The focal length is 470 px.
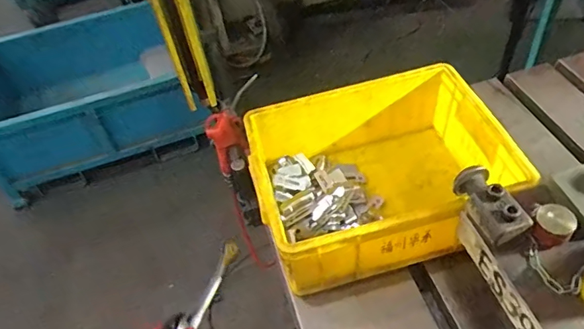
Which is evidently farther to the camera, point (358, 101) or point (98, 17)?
point (98, 17)

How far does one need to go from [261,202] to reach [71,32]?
1.895 meters

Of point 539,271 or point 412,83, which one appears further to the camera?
point 412,83

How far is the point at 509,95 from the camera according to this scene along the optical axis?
0.842 meters

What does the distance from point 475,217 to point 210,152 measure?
6.101 ft

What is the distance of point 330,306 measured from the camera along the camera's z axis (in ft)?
2.062

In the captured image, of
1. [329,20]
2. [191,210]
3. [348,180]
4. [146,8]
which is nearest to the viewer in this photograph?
[348,180]

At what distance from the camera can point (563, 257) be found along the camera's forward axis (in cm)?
50.1

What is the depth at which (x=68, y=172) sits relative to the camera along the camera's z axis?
84.56 inches

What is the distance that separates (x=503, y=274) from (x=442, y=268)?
0.147m

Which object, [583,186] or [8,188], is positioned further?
[8,188]

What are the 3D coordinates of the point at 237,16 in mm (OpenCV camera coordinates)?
(-303, -817, 2594)

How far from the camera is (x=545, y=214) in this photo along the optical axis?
20.00 inches

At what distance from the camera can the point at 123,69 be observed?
7.480 feet

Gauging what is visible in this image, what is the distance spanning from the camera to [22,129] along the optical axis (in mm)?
1892

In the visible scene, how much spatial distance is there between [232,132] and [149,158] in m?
1.493

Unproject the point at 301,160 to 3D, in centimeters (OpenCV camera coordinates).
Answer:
(1.6, -0.7, 76.6)

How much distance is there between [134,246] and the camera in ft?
6.400

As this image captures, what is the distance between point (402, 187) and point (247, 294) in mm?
1318

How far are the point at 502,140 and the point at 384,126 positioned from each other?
0.666 ft

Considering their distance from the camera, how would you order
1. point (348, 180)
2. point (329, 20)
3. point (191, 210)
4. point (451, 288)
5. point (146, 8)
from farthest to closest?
point (329, 20), point (146, 8), point (191, 210), point (348, 180), point (451, 288)

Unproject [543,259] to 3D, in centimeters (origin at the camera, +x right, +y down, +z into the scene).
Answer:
(27.0, 10.2, 50.3)

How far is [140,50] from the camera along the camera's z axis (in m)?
2.412
